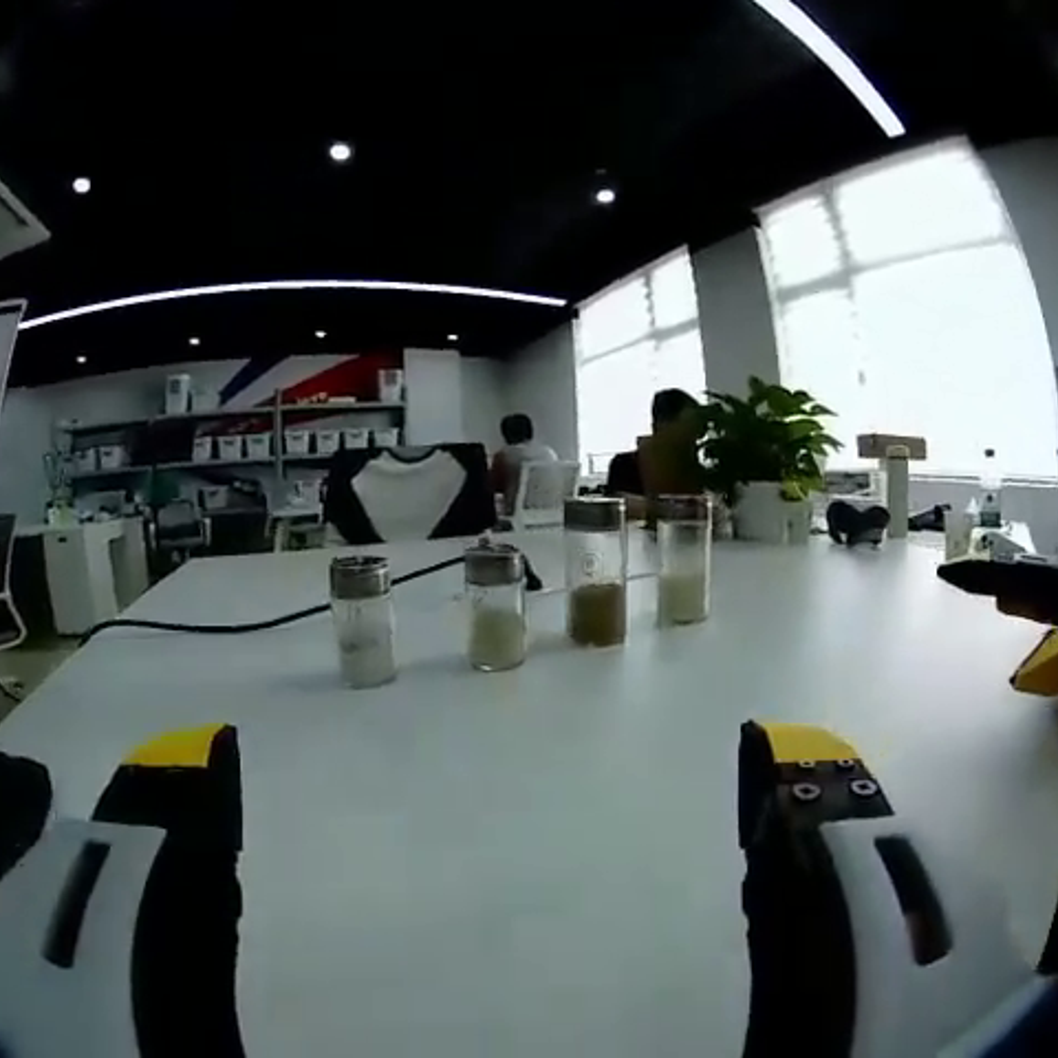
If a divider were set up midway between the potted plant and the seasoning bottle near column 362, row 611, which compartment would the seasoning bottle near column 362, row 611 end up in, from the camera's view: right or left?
left
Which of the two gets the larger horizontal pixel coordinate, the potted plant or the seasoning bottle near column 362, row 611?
the potted plant
